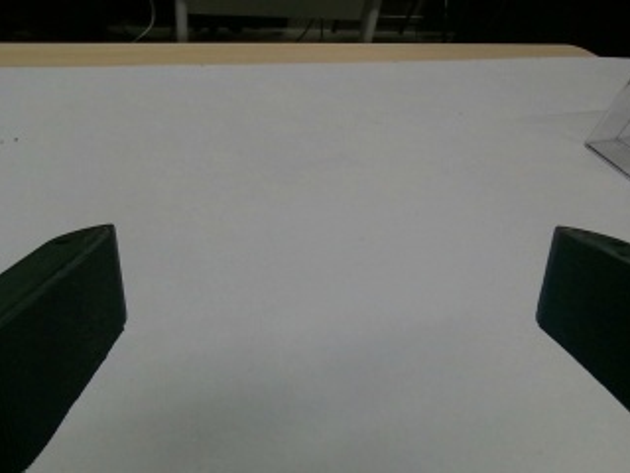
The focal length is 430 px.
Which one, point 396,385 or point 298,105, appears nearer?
point 396,385

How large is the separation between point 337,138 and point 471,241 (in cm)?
12.6

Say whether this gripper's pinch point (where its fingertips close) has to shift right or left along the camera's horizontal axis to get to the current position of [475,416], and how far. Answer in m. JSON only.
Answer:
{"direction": "right", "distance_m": 0.062}

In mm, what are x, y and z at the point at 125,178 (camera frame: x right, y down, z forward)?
(-115, -35, 256)

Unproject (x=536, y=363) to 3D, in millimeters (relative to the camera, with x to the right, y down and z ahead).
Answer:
(108, 62, 209)

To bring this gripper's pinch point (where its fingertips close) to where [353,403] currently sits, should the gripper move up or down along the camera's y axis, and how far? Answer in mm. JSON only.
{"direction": "down", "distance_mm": 68}

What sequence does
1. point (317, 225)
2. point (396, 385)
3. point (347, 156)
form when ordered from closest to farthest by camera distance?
point (396, 385) < point (317, 225) < point (347, 156)

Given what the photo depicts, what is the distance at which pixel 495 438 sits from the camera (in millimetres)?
179

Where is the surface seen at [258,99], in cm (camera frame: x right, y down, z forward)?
(-4.6, -11.2, 34.9)

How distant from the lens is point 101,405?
16.1cm

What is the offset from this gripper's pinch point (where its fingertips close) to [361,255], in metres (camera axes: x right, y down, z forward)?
(0.019, 0.008, 0.131)

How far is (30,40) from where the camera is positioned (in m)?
1.42

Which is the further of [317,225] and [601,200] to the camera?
[601,200]

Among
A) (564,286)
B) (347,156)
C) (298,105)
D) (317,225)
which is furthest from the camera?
(298,105)

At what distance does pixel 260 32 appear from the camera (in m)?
2.02

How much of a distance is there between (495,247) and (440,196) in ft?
0.17

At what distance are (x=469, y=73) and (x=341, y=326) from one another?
36.9 cm

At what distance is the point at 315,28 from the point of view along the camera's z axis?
6.875 feet

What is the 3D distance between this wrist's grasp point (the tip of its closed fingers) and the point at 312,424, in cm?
9.4

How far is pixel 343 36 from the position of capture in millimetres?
2169

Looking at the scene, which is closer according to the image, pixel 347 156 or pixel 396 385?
pixel 396 385

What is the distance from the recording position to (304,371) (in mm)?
186

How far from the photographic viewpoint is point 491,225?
0.28m

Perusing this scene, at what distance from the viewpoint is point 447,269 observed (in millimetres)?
246

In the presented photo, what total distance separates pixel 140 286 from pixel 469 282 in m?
0.17

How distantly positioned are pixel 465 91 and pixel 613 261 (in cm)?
39.1

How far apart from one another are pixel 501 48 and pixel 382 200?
0.44 meters
